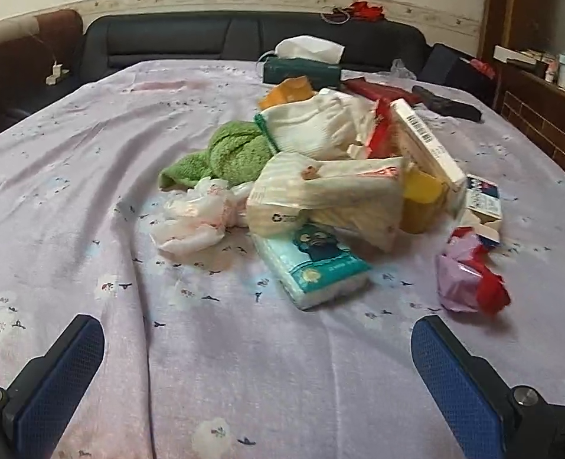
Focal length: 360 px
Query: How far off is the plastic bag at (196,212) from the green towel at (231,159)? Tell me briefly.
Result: Estimated: 3.3in.
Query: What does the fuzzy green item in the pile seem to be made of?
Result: Soft, fluffy fabric
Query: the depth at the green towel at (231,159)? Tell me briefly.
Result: Estimated at 11.7in.
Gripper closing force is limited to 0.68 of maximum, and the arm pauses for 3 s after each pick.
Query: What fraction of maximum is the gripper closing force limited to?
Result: The gripper closing force is limited to 0.68 of maximum.
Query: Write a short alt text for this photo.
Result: A pile of assorted household items sits on a pale patterned cloth in front of a dark sofa.
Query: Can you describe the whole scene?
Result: A mix of packets, bags, cloth and small boxes is heaped on a surface covered by a pale cloth with a small printed pattern. Behind it are a tissue box and a dark sofa along the wall. Two blue and black gripper fingers reach in from the lower corners.
